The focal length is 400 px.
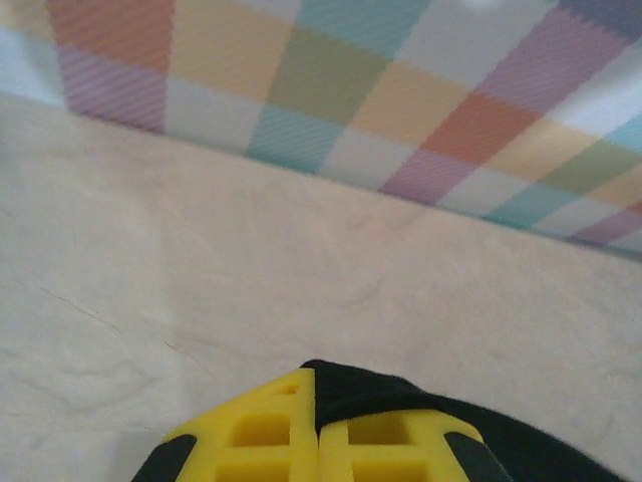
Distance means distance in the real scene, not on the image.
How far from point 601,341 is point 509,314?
0.16 meters

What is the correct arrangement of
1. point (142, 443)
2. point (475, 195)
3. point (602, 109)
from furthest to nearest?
point (475, 195), point (602, 109), point (142, 443)

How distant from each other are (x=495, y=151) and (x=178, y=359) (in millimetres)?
389

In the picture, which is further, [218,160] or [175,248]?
[218,160]

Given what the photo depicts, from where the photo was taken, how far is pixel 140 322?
1.069 ft

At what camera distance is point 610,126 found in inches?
15.89

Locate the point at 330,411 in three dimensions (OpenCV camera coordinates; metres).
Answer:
(0.003, 0.030, 0.069)

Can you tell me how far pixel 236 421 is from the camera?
6.8 centimetres

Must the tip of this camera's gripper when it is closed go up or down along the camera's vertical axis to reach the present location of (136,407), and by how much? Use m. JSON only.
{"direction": "down", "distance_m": 0.091}

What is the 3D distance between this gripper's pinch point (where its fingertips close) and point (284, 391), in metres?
0.02

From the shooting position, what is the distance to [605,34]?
312 millimetres

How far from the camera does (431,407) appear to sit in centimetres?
7.1

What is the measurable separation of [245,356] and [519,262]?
1.304 feet

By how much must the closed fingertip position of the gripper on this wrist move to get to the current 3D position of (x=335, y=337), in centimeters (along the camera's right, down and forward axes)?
(1.9, 5.9, 29.5)

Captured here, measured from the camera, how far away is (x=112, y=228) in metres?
0.35

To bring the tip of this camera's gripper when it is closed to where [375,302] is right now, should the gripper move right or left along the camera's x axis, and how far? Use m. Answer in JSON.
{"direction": "right", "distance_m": 0.064}

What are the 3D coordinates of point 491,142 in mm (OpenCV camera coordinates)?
(190, -108, 424)

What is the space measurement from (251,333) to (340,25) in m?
0.27

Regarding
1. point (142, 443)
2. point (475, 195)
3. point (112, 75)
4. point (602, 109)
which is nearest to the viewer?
point (142, 443)

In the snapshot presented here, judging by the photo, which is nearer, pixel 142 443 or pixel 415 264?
pixel 142 443

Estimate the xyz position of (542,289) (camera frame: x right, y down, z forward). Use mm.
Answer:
(310, 65, 533)

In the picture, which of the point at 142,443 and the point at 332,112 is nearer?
the point at 142,443

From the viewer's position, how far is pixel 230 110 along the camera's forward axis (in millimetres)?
381

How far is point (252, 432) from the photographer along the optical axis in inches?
2.81

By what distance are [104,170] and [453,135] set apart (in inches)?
13.76

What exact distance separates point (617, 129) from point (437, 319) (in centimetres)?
27.4

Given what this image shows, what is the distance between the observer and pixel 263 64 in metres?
0.33
